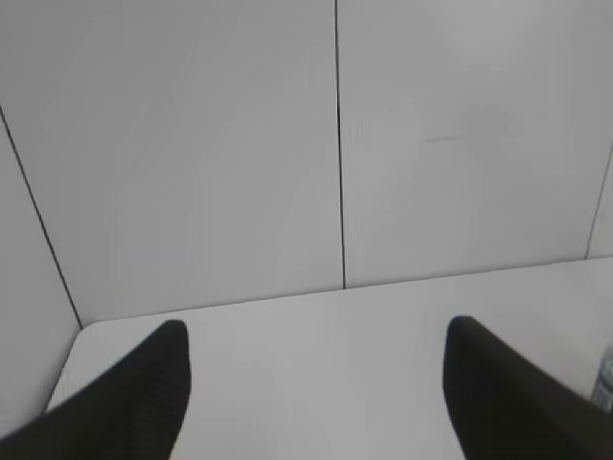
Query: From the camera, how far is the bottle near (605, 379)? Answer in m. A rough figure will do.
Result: 0.47 m.
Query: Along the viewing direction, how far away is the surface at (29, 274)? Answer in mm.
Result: 592 mm.
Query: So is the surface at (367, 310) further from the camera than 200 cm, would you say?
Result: No.
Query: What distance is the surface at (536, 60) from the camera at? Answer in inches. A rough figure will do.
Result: 24 in.
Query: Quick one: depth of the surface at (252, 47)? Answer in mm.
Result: 552 mm.
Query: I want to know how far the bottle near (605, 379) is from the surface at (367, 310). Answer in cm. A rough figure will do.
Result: 31 cm.
